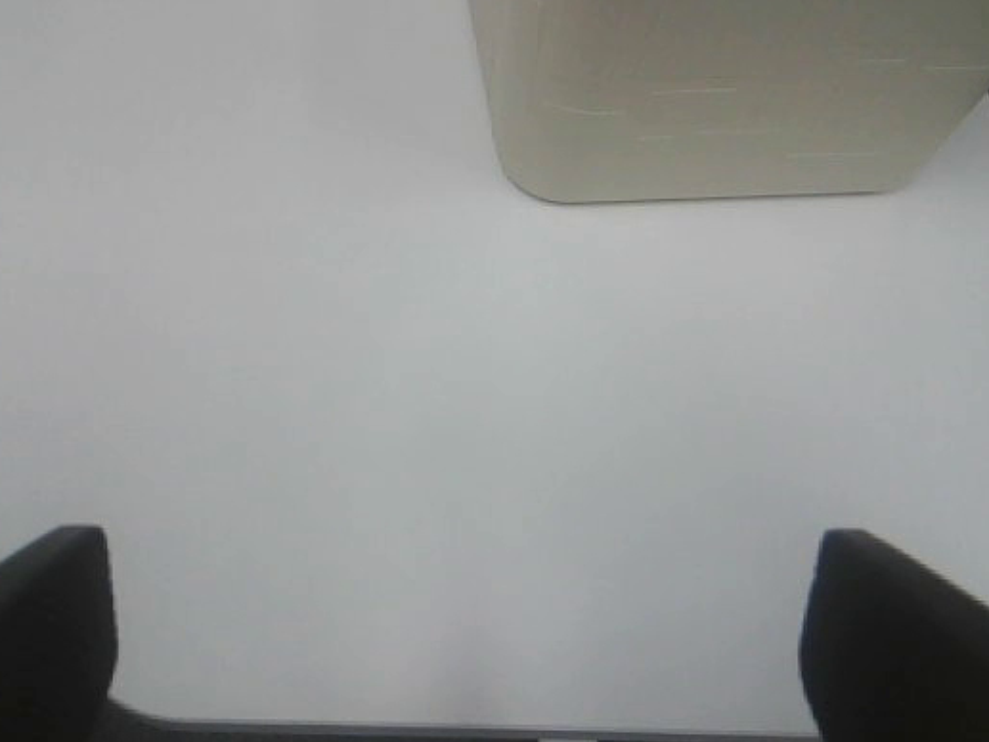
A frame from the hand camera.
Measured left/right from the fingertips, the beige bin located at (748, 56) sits 119 millimetres right.
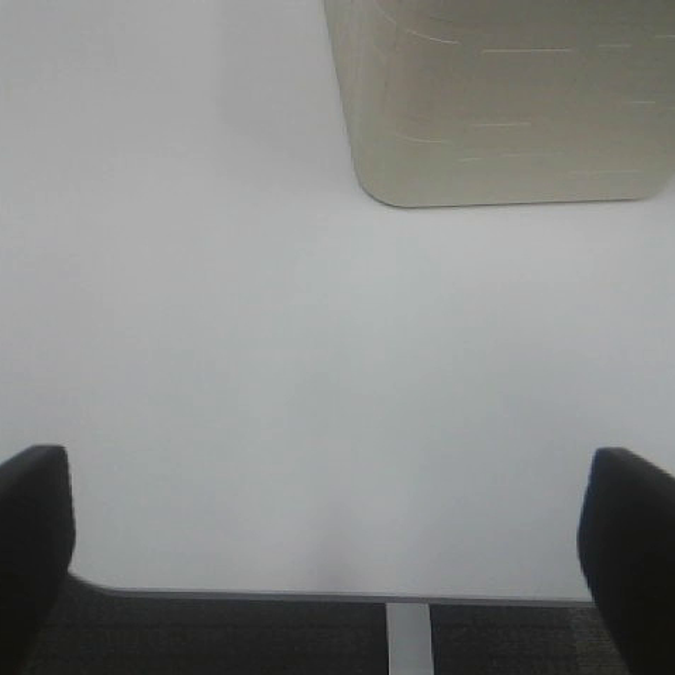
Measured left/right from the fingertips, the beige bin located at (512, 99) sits 103 millimetres right.
